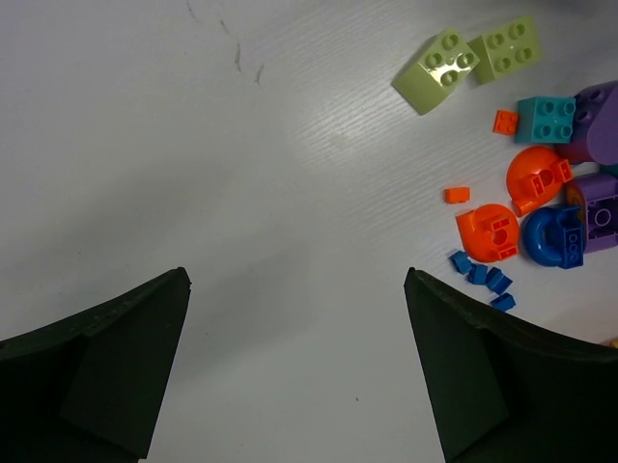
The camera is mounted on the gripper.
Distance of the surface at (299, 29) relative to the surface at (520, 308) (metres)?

0.277 metres

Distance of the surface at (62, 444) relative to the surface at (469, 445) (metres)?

0.091 metres

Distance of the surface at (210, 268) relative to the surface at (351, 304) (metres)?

0.110 metres

